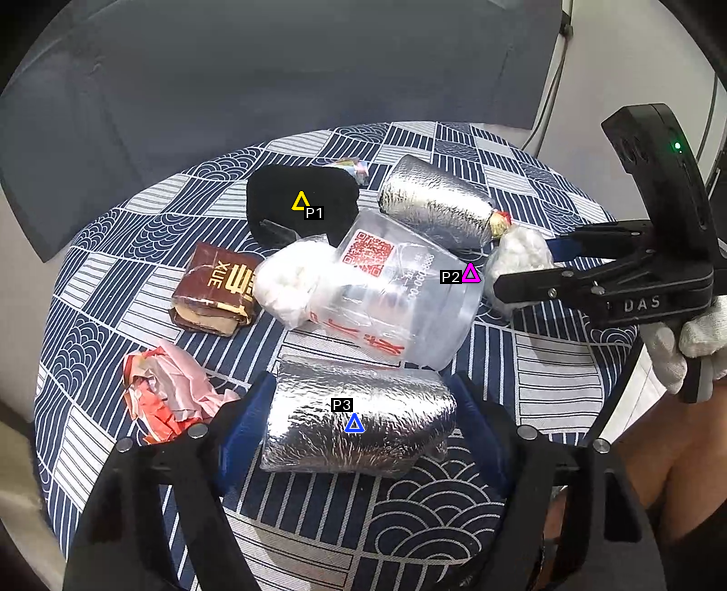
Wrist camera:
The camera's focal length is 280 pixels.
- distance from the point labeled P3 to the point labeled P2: 0.090 m
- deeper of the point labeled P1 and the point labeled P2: the point labeled P1
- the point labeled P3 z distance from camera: 0.093 m
